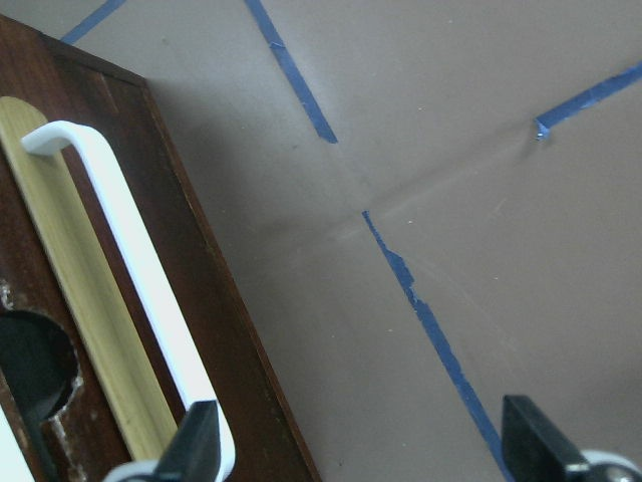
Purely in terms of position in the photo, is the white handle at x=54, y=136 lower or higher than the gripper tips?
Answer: higher
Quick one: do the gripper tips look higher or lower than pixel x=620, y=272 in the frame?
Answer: lower
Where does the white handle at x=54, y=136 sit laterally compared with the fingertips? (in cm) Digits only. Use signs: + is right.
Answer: -12.4
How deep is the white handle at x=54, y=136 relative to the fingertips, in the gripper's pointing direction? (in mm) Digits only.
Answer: 45
